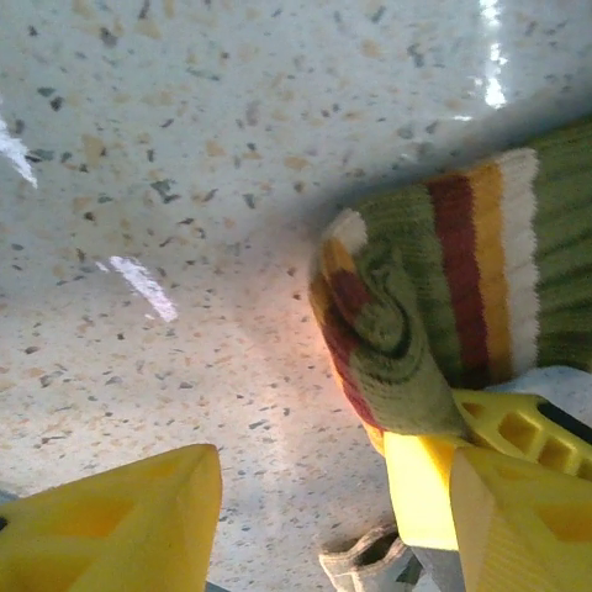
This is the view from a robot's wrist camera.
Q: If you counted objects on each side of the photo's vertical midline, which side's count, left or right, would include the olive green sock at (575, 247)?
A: Right
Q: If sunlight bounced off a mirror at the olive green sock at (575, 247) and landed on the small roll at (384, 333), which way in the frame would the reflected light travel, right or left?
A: Left
